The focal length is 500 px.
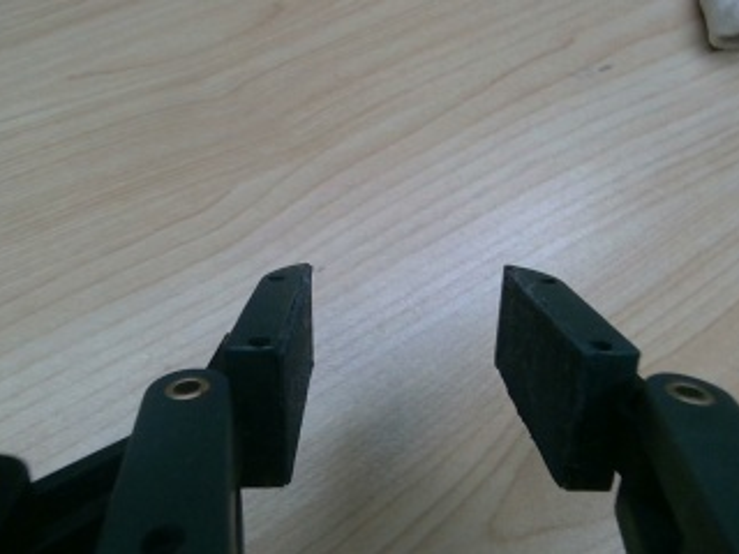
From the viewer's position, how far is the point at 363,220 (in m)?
0.16

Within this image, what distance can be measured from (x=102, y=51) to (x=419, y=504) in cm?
22.0

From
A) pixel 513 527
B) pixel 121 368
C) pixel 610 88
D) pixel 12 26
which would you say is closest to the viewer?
pixel 513 527

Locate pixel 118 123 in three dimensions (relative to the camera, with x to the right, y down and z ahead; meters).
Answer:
(-0.097, -0.059, 0.191)

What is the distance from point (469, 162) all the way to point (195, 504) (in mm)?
152

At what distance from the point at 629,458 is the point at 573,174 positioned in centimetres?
12.4

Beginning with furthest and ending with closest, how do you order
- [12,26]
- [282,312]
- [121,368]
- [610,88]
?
[12,26]
[610,88]
[121,368]
[282,312]

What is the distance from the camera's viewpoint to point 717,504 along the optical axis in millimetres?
50

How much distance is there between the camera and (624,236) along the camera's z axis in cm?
16.0

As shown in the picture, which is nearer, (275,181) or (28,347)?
(28,347)

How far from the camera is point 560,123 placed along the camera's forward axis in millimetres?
187

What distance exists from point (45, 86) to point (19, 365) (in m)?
0.13

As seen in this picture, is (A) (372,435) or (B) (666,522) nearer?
(B) (666,522)

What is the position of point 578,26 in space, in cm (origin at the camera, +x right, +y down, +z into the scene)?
(9.1, -10.9, 21.8)

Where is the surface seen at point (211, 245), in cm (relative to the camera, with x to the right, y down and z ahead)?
(-5.1, -1.0, 16.0)

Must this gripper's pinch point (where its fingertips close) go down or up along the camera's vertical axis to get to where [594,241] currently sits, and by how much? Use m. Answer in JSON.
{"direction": "up", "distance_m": 0.019}

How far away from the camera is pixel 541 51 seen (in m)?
0.21

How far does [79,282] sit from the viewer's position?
0.15 meters

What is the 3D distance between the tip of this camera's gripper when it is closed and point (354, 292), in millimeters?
39

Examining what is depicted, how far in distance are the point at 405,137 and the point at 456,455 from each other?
113 millimetres

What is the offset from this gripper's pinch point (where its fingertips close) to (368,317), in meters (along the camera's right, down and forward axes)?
(-0.007, 0.004, 0.032)

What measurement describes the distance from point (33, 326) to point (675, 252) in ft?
0.64

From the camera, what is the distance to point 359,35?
0.22 meters

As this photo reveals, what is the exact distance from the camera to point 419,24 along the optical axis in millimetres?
220

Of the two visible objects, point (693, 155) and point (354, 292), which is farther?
point (693, 155)

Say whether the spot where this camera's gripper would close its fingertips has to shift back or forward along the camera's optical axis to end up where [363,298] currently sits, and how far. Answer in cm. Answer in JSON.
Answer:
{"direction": "forward", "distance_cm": 3.5}

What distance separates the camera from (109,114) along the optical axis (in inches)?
7.62
